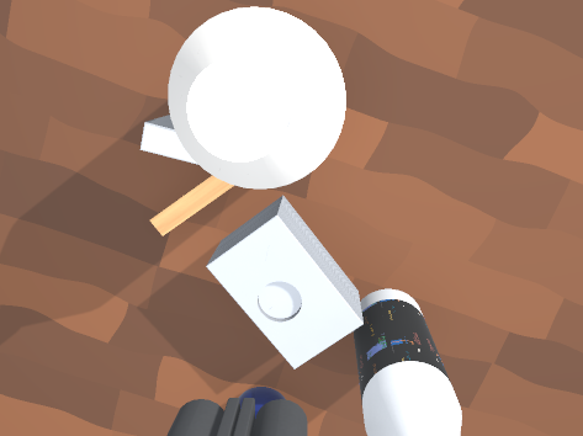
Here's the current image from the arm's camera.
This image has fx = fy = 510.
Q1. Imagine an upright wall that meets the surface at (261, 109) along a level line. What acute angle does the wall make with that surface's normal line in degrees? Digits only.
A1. 0

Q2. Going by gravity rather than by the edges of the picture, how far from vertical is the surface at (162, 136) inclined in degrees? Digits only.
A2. 89

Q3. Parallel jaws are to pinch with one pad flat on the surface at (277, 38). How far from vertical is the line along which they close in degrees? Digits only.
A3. 55

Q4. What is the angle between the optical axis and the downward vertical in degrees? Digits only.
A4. 17

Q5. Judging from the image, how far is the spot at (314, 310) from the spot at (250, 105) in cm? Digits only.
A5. 15.7

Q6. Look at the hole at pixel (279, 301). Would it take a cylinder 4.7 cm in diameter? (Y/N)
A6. N.

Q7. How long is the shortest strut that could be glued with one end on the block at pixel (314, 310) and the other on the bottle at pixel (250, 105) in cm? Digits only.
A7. 2.7

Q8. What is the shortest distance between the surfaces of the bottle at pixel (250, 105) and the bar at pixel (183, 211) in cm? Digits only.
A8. 1.3

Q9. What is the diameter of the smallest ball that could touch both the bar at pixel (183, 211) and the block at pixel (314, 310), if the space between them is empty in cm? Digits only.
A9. 2.2

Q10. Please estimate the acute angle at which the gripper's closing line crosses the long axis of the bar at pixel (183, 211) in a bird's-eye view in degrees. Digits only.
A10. 35

